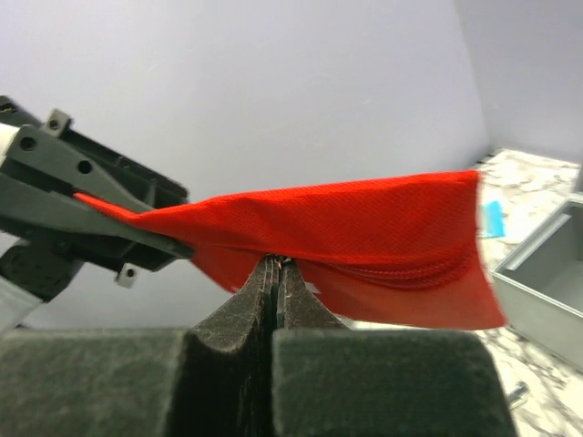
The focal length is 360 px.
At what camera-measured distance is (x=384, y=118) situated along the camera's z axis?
2.441 ft

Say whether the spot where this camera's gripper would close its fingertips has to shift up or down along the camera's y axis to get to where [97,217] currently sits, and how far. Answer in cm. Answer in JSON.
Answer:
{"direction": "up", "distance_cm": 2.2}

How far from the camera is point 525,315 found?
0.439 metres

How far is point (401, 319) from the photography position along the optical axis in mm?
157

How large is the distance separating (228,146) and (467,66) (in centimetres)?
54.2

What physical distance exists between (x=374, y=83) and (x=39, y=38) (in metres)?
0.568

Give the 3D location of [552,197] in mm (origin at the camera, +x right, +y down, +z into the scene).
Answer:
(466, -43, 636)

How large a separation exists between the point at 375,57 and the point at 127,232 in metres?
0.649

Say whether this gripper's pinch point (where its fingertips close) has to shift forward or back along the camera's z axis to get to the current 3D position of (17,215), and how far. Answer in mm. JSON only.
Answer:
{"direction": "forward", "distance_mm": 41}

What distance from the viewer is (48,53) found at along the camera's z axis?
53.2cm

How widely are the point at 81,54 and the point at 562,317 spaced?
732 mm

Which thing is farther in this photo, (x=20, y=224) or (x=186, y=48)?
(x=186, y=48)

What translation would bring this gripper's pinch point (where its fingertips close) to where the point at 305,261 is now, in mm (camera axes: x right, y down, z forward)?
(10, -3, -8)

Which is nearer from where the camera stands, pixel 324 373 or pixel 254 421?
pixel 324 373

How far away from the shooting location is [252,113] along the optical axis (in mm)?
654

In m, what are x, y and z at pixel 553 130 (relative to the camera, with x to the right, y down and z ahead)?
(0.499, -0.175, 0.680)

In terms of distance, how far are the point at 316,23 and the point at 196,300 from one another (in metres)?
0.601

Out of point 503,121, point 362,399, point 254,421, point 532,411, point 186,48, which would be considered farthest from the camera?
point 503,121

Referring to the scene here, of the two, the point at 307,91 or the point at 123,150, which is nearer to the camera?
the point at 123,150

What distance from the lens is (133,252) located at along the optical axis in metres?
0.226

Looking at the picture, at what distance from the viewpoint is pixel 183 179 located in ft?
2.162

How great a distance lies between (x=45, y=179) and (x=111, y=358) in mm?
209

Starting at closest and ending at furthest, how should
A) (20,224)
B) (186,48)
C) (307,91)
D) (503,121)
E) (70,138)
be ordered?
(20,224) → (70,138) → (186,48) → (307,91) → (503,121)

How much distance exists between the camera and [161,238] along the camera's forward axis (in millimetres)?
174

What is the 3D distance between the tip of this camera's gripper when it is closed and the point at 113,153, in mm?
157

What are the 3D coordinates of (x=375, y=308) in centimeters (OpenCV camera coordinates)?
(3.5, 3.8, 15.5)

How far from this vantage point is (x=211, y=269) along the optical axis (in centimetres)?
18.4
